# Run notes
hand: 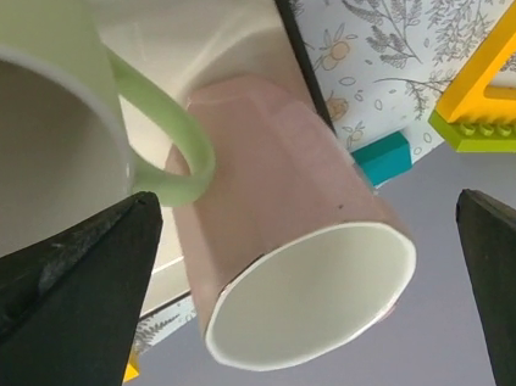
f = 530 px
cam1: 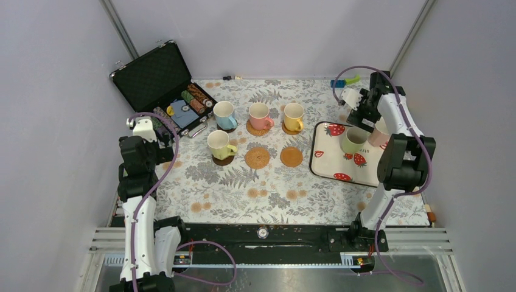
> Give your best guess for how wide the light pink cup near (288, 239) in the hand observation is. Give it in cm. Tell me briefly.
7.3 cm, roughly.
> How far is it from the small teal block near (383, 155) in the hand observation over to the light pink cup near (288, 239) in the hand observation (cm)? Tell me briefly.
Estimated: 16.8 cm.
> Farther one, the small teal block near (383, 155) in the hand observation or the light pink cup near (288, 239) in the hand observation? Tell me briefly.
The small teal block sits farther back.
